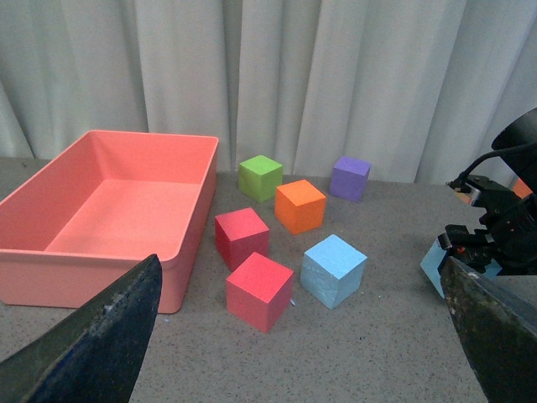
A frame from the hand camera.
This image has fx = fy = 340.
How far is it from the fingertips to the red foam cube seen at 241,232?
Something like 360 millimeters.
tcp to the top blue block seen at 338,258 along the approach axis, how far
About 258 millimeters along the axis.
Tell me which way, left or right, the TCP should go for the top blue block seen at 338,258.
right
